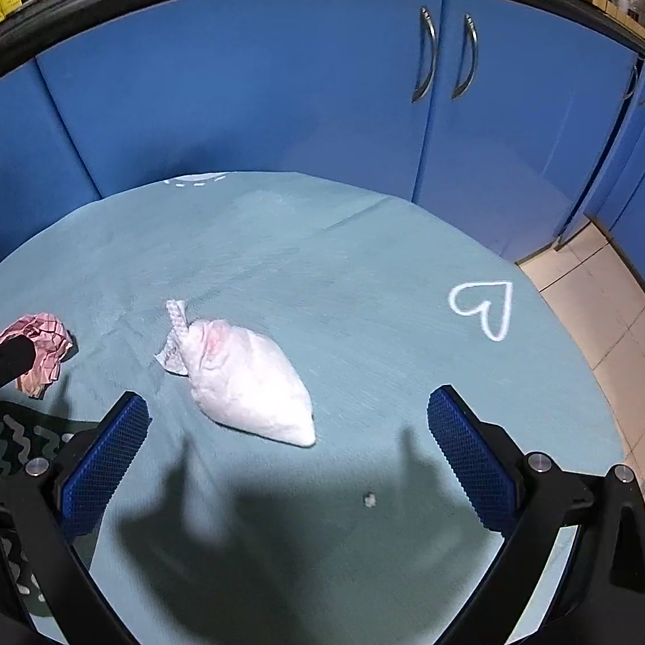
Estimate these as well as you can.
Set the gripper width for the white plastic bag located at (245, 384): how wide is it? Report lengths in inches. Close to 1.8in.
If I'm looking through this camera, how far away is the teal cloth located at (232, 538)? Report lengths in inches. It's about 5.1in away.
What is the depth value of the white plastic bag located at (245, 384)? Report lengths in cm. Looks like 14.7cm.
